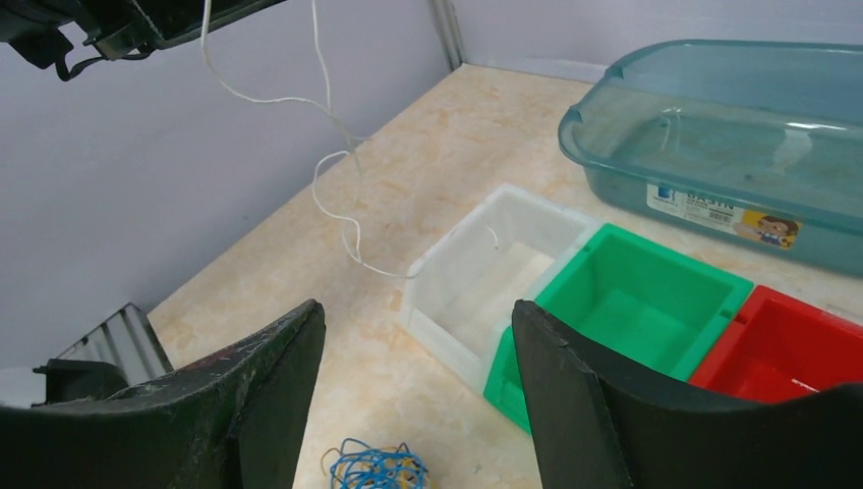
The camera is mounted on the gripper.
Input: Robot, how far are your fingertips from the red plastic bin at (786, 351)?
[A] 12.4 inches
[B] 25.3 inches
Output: A
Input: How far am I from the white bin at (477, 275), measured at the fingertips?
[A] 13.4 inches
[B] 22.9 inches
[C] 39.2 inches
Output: A
